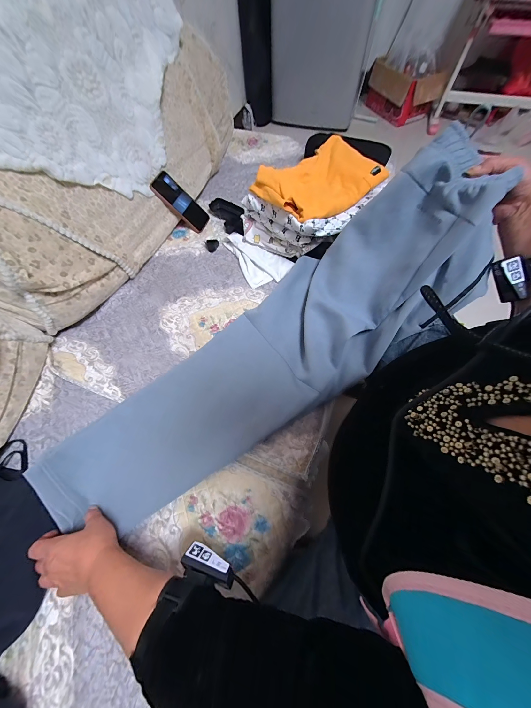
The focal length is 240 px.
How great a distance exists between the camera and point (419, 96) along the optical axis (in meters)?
1.63

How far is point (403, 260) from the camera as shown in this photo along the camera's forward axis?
0.45 meters

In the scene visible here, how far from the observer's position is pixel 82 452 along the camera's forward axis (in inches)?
16.76

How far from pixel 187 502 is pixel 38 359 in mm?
426

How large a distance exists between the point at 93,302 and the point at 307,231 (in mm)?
500

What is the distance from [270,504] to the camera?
419 mm

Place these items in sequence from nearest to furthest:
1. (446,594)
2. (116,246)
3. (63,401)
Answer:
(446,594) → (63,401) → (116,246)

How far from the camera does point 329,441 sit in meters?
0.56

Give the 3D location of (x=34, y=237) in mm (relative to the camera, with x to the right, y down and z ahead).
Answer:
(-426, -215, 445)

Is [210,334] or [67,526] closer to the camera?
[67,526]

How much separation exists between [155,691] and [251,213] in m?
0.78

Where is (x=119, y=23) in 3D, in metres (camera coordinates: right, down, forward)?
(-0.287, -0.652, 0.476)

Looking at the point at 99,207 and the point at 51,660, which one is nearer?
the point at 51,660

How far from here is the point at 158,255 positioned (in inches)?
25.92

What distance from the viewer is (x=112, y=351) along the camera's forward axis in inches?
21.65

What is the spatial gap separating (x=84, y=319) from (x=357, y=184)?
72.5cm

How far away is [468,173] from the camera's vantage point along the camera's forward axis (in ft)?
1.25

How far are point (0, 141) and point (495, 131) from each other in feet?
8.85

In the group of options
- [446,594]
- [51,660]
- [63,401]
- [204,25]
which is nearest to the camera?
[446,594]

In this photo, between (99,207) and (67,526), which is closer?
(67,526)

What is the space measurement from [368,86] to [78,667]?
7.628 ft

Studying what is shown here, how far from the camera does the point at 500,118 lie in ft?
5.62

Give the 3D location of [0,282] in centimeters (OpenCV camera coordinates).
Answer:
(-45.7, -12.4, 41.6)
